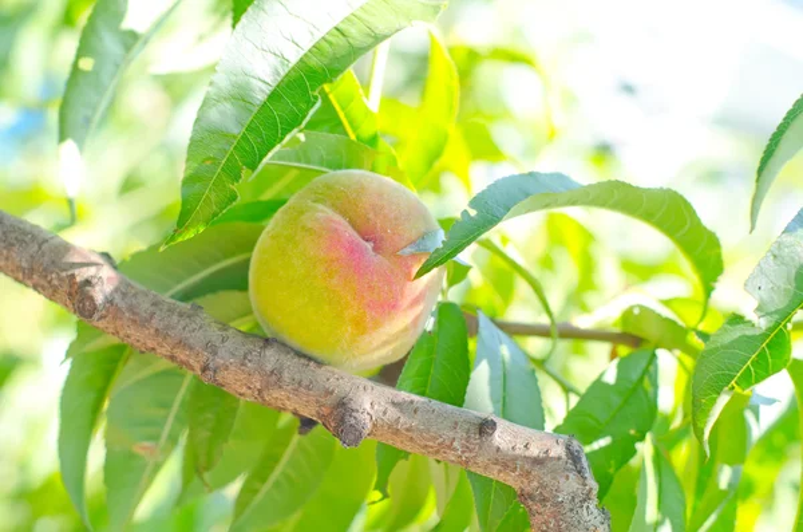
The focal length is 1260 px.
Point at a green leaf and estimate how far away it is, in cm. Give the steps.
Location: (585, 196)
Edge pixels: (465, 212), (716, 239)
Apparent size = sqrt((716 - 465)^2 + (239 - 212)^2) = 252 px
Actual size ≈ 8.8 cm
Depth = focal length * actual size / apparent size = 1260 * 8.8 / 252 = 44.0 cm
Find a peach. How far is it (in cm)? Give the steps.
Location: (345, 270)
Edge pixels: (329, 363), (359, 170)
Apparent size = sqrt((359 - 329)^2 + (363 - 170)^2) = 195 px
Actual size ≈ 6.8 cm
Depth = focal length * actual size / apparent size = 1260 * 6.8 / 195 = 43.9 cm
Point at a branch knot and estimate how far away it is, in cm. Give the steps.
Location: (349, 422)
Edge pixels: (347, 398), (352, 446)
Apparent size = sqrt((352 - 347)^2 + (446 - 398)^2) = 48 px
Actual size ≈ 1.5 cm
Depth = focal length * actual size / apparent size = 1260 * 1.5 / 48 = 39.4 cm
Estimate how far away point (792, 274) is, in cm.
39.0
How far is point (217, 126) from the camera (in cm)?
39.2
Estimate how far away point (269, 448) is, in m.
0.531
